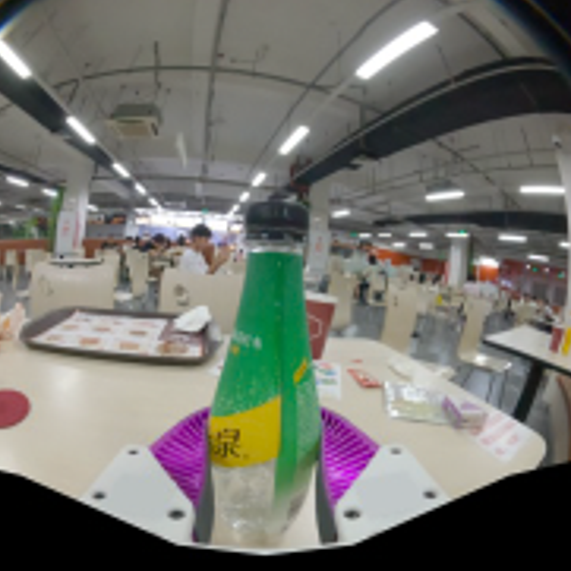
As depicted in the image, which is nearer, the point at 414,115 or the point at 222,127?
the point at 414,115

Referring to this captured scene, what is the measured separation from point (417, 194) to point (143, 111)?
6289mm

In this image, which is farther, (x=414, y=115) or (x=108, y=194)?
(x=108, y=194)

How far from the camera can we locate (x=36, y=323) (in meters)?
0.380

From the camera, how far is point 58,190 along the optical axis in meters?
5.003

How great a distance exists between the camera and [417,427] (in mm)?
293

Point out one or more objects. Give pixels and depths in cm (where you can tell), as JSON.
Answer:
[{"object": "clear plastic bottle", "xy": [263, 364]}, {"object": "tray", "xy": [118, 335], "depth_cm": 46.0}, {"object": "white round table", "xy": [102, 427], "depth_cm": 20.8}, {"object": "person", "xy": [203, 269]}, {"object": "red round coaster", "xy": [4, 408]}]

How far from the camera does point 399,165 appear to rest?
5.153 m

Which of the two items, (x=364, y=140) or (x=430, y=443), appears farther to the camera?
(x=364, y=140)

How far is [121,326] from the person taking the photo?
0.523m

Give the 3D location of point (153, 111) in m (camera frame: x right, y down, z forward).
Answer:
(-1.814, -2.530, 2.993)

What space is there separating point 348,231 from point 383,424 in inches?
306.62

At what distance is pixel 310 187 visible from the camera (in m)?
6.918

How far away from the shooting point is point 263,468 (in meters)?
0.089

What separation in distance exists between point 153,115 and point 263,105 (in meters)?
1.705

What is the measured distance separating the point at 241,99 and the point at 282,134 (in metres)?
1.293

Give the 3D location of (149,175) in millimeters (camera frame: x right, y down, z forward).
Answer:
(-3677, -3137, 6531)

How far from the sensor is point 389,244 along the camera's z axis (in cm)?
752.9
